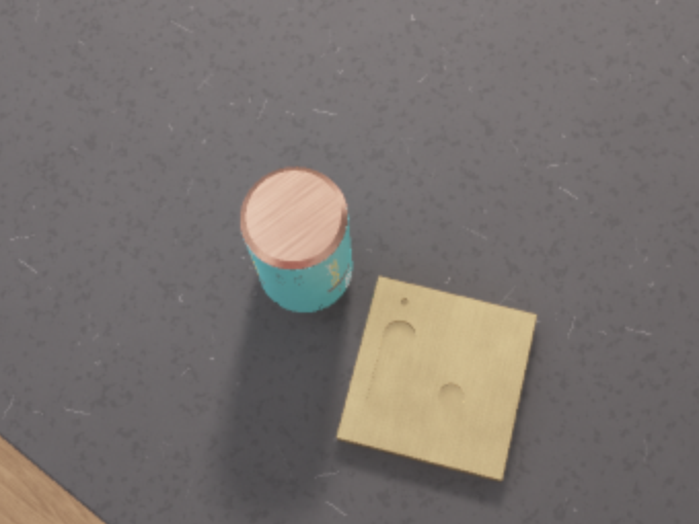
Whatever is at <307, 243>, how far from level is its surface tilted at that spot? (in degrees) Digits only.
0

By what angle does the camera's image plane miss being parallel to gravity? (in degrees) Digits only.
74

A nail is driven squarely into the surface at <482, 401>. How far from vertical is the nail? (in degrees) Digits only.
0

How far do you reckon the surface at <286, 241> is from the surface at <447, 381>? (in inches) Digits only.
6.4

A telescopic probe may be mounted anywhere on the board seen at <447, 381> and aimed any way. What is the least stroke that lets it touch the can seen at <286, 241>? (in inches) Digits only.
0.8

